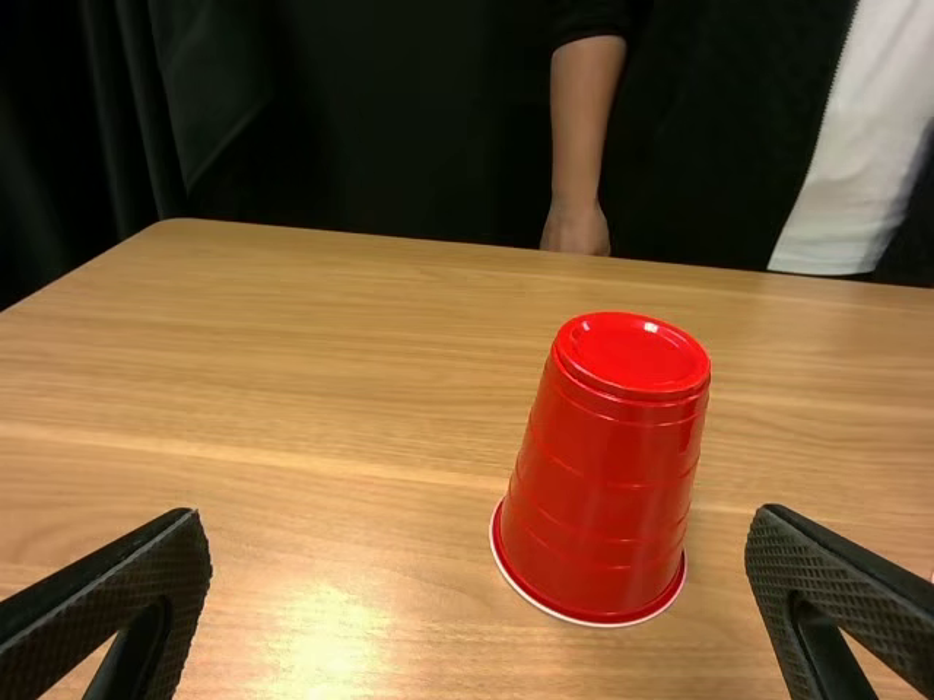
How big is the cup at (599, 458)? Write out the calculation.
Physical size ≈ 13.5 cm
Edges: (579, 621), (617, 313)
Size in the image = sqrt((617 - 579)^2 + (621 - 313)^2) = 310 px
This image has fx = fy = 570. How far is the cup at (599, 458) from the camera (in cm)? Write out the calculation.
Depth = focal length * physical size / size in the image = 570 * 13.5 / 310 = 24.8 cm
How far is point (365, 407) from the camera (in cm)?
36.6
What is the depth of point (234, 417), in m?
0.349
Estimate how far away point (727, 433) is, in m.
0.366
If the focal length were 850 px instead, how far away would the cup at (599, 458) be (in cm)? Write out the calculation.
Depth = focal length * physical size / size in the image = 850 * 13.5 / 310 = 37.0 cm
